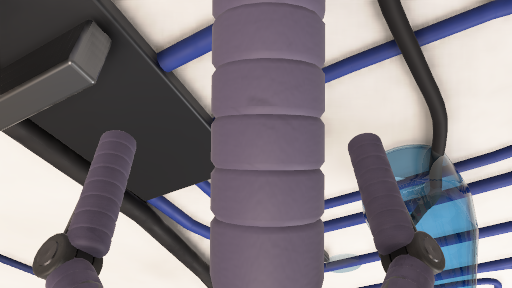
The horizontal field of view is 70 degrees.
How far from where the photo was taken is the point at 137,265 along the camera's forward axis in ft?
1.754

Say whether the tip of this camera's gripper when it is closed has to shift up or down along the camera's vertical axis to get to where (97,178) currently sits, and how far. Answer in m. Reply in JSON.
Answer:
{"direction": "down", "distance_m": 0.033}

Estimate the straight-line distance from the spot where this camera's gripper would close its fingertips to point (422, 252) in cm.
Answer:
8.0

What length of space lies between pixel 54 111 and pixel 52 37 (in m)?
0.069

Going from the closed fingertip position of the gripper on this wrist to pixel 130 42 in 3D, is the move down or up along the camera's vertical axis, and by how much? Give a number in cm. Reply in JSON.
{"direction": "up", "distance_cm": 4.5}

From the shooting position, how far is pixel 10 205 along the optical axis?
40.4cm

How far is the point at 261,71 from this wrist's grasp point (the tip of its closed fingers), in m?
0.092

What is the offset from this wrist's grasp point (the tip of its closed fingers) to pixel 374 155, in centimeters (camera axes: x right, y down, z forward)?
(4.9, 2.5, 1.1)

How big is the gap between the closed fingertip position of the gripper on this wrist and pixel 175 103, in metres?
0.161

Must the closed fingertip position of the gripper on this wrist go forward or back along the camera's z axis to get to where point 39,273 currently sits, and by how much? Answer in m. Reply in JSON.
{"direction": "back", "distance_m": 0.021}

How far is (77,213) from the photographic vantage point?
0.389ft

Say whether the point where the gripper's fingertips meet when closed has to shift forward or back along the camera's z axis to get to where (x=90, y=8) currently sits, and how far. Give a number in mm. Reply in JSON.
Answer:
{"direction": "forward", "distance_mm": 90}

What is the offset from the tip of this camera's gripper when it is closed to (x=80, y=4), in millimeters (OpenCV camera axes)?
(-101, -62, 88)

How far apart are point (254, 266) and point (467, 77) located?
308mm

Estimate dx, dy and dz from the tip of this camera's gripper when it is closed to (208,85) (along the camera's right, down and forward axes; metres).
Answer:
(-0.034, -0.025, 0.157)

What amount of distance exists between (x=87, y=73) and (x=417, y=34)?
0.702ft

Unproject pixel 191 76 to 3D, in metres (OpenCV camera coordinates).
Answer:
(-0.049, -0.052, 0.279)

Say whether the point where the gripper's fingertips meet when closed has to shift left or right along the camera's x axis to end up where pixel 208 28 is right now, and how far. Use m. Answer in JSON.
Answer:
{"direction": "left", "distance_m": 0.028}

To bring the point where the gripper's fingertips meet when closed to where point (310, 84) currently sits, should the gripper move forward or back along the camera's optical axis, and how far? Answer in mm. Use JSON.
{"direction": "back", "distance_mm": 89}

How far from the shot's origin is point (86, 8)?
219 mm
